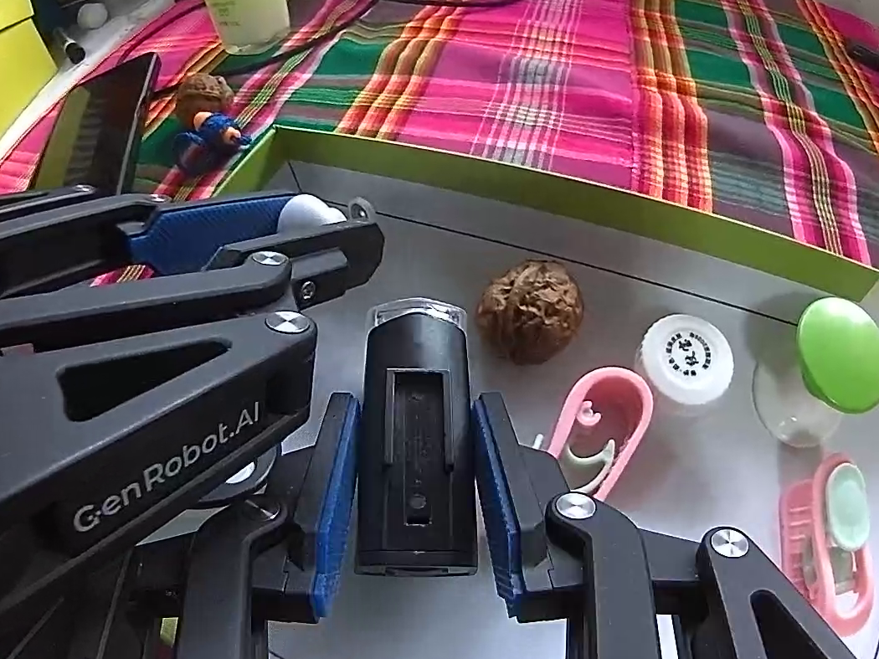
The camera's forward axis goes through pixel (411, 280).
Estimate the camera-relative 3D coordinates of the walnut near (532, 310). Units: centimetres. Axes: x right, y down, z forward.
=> (3.1, 0.7, 12.6)
